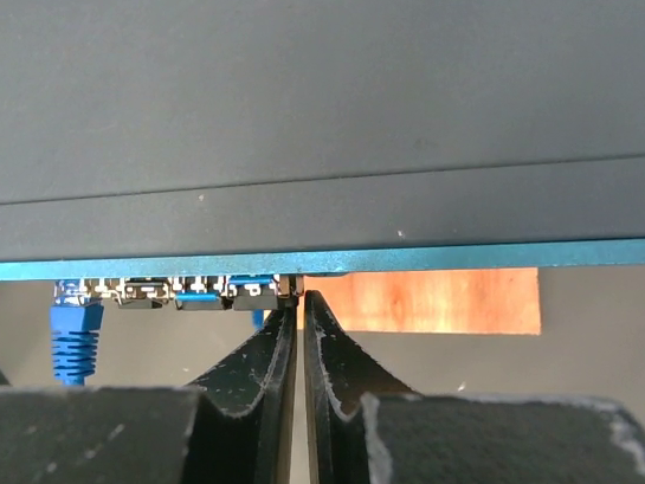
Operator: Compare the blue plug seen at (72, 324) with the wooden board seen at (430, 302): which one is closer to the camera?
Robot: the blue plug
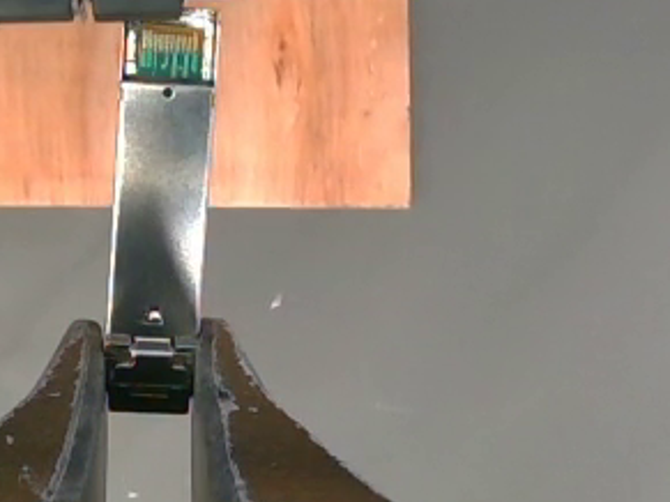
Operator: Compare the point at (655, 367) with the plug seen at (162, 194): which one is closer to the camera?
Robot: the plug seen at (162, 194)
